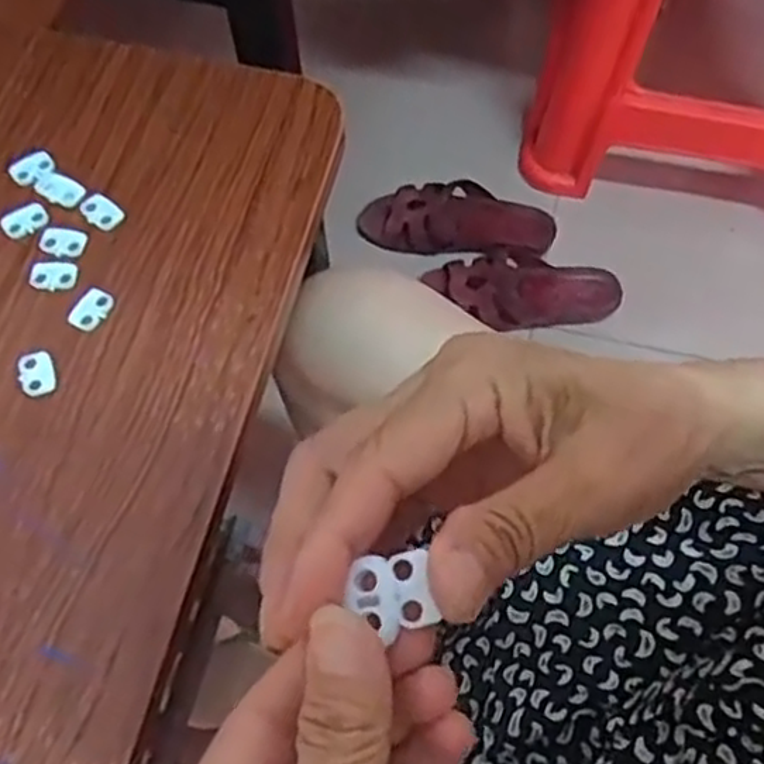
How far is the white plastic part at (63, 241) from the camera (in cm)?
38.7
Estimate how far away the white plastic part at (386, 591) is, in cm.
22.2
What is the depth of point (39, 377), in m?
0.358
